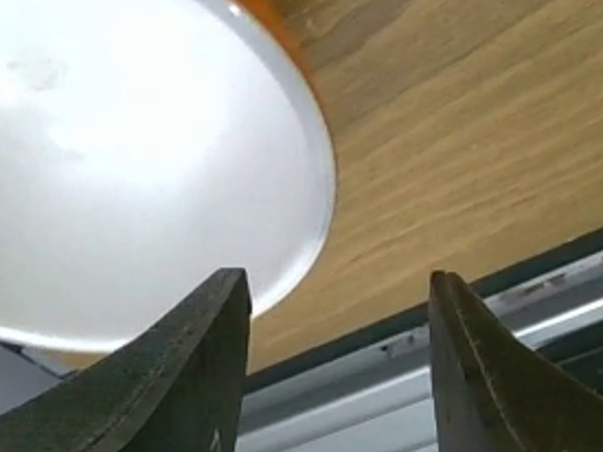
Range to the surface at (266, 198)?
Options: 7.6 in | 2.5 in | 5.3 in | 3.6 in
7.6 in
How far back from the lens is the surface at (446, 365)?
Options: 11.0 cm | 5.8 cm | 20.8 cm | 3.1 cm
11.0 cm
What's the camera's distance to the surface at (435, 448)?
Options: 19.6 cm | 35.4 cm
35.4 cm
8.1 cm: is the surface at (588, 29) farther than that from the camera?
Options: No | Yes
Yes
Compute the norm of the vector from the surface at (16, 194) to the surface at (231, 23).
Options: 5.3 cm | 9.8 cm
9.8 cm
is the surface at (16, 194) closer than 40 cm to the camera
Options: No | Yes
Yes
